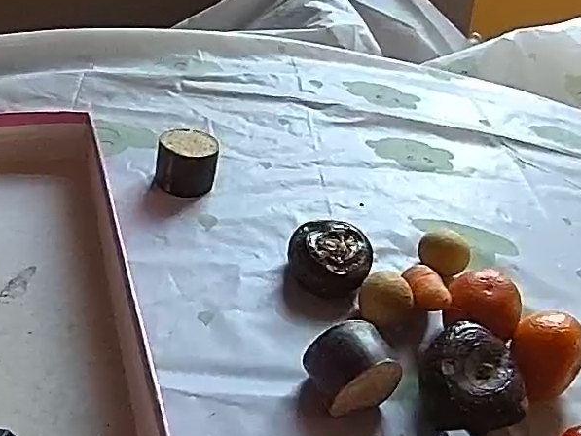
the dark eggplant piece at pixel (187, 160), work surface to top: 0.9 in
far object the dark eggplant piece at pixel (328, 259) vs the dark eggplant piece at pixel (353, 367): The dark eggplant piece at pixel (328, 259)
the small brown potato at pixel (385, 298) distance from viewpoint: 10.5 in
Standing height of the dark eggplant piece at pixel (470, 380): 1.1 in
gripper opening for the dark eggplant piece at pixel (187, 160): 1.3 in
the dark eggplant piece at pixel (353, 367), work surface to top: 1.0 in
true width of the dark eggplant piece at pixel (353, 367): 1.2 in
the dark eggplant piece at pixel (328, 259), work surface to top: 0.7 in
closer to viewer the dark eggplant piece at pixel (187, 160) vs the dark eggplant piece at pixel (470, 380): The dark eggplant piece at pixel (470, 380)
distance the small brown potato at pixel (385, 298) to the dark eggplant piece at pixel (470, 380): 2.3 in
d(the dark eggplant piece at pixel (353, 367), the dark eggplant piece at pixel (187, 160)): 6.2 in
